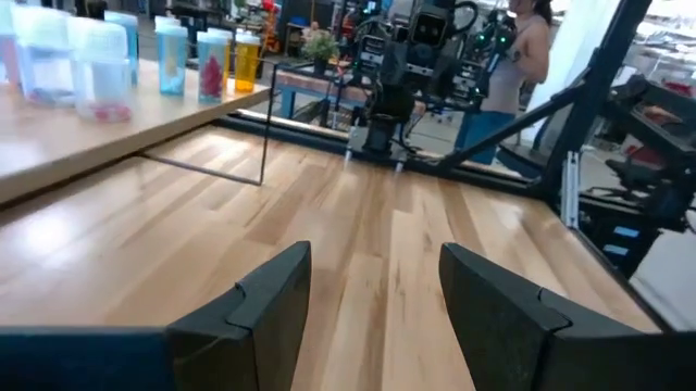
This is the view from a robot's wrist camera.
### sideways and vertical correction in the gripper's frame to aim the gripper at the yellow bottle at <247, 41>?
left: 5.1 inches, then up: 3.4 inches

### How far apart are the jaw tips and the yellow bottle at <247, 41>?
14.9 inches

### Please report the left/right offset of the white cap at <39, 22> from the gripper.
left: 8.6 inches

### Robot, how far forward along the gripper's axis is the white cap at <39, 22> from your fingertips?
6.3 inches

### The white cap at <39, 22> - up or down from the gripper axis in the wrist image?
up

